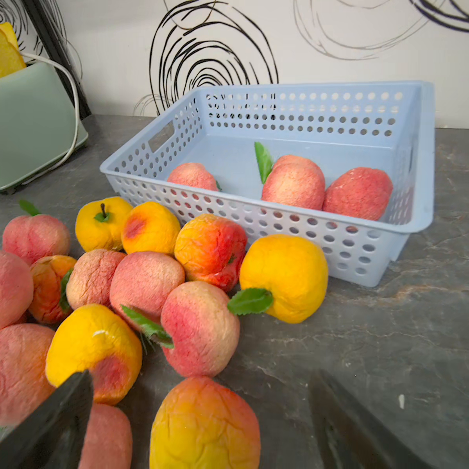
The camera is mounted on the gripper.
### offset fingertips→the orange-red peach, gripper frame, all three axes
right by 0.2cm; down by 6.5cm; forward by 2.2cm

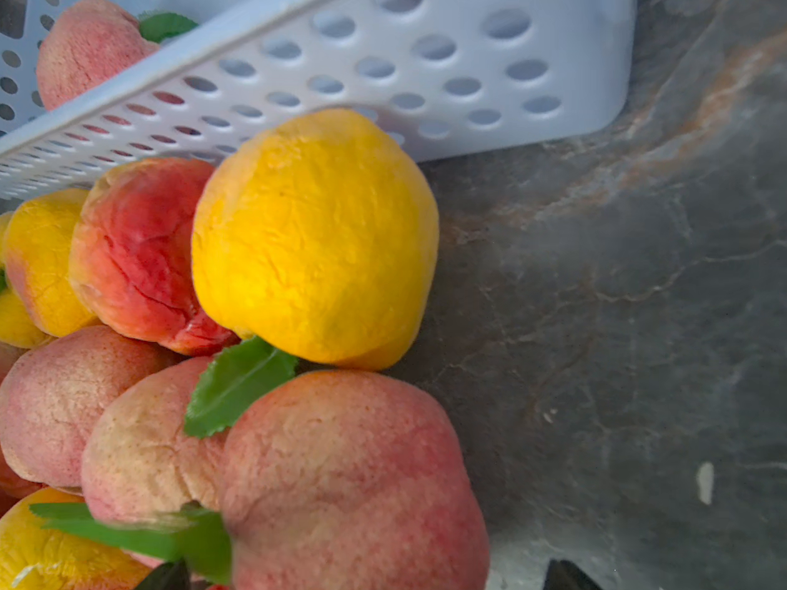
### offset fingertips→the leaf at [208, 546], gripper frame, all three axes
left by 3.5cm; up by 1.0cm; forward by 0.1cm

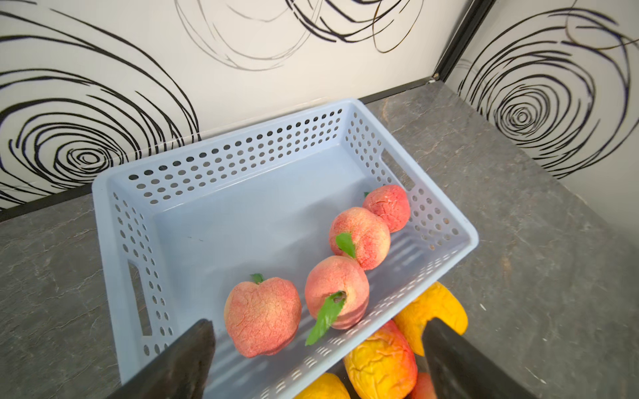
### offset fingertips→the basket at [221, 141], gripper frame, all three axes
left by 11.7cm; up by 2.6cm; forward by 21.3cm

